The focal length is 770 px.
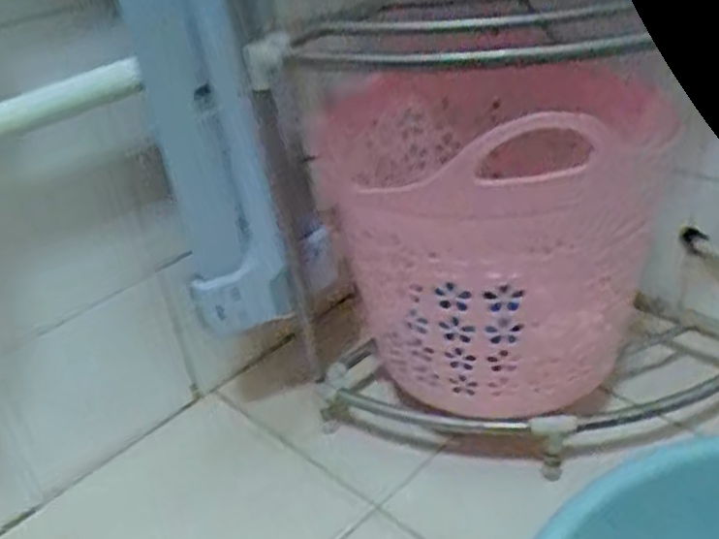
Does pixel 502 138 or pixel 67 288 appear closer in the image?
pixel 502 138

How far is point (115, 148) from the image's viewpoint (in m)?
0.76

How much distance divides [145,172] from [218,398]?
0.34 metres

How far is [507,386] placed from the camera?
73.9 centimetres

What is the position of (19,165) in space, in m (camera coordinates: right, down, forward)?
(-0.301, -0.092, 0.677)

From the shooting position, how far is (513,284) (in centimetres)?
64.8

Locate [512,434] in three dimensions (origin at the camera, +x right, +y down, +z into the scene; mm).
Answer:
(156, 169, 784)

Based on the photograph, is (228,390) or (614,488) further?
(228,390)

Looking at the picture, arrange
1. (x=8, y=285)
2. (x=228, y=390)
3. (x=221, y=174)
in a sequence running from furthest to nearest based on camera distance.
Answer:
(x=228, y=390) > (x=221, y=174) > (x=8, y=285)

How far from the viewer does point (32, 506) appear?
2.799ft

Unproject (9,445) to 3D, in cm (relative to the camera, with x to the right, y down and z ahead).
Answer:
(-37.2, 18.7, 81.3)

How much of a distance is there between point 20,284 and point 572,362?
1.780 ft

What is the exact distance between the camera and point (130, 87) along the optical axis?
69.8cm

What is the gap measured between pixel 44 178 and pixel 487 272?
42.0 cm

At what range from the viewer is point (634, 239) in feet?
2.21

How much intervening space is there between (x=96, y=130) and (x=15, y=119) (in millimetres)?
87

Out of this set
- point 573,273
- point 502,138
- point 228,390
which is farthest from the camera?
point 228,390

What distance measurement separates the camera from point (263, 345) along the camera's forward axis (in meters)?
1.01

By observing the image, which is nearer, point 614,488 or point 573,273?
point 614,488

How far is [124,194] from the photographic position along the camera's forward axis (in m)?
0.81

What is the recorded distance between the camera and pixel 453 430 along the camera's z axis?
0.82 metres

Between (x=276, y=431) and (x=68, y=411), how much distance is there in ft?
0.78

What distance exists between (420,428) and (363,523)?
0.12 meters
